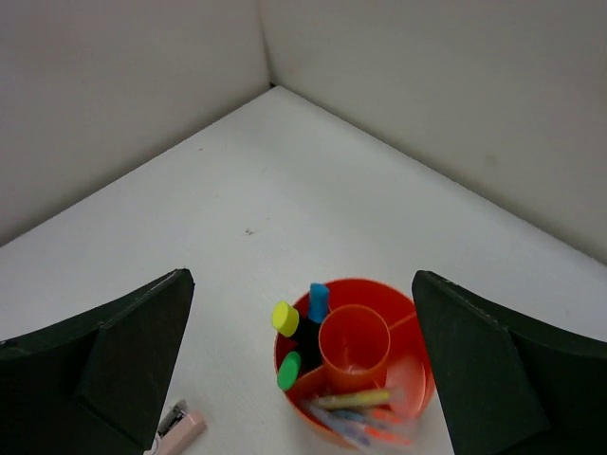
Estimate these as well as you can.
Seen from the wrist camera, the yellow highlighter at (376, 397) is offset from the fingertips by 6.2 cm right.
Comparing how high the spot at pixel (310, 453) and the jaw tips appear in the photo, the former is lower.
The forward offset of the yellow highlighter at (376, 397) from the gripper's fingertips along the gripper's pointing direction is 1.2 cm.
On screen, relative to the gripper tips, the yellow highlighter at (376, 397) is lower.
